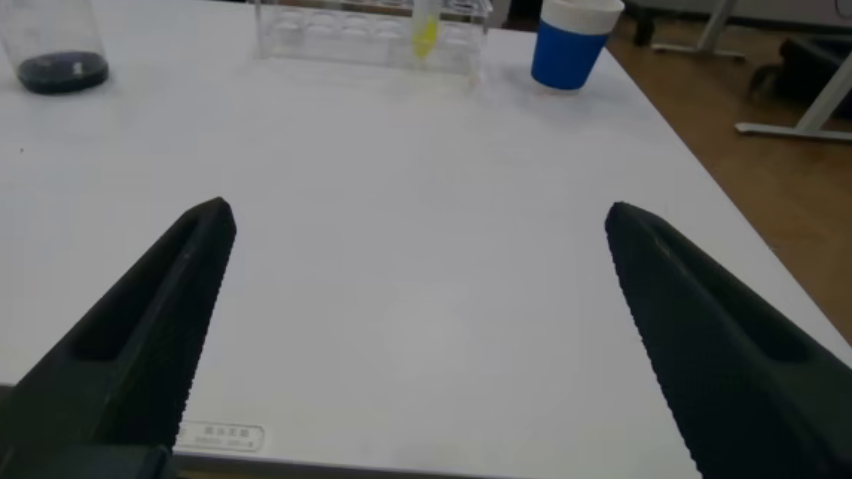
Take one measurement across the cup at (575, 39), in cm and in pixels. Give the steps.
Actual size ≈ 6.3 cm
Edge pixels: (539, 33), (603, 44)
Size in pixels = sqrt((603 - 539)^2 + (44 - 33)^2) = 65 px
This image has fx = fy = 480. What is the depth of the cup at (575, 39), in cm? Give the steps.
Depth = focal length * actual size / size in pixels = 480 * 6.3 / 65 = 46.5 cm
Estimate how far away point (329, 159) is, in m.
0.389
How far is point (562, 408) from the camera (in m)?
0.246
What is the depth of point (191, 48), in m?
0.522
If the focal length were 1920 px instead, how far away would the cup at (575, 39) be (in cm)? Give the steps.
Depth = focal length * actual size / size in pixels = 1920 * 6.3 / 65 = 186.1 cm
